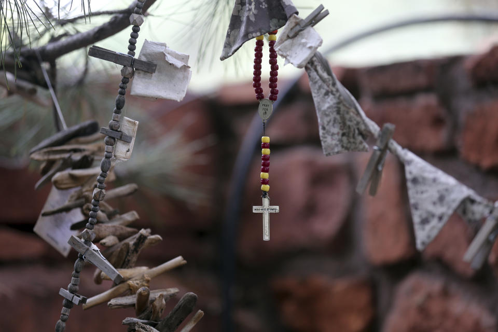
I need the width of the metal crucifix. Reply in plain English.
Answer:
Around 0.027 meters across.
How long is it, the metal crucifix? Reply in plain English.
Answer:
I make the metal crucifix about 0.045 meters.
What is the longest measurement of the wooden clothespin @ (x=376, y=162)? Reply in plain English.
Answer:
It comes to about 0.080 meters.
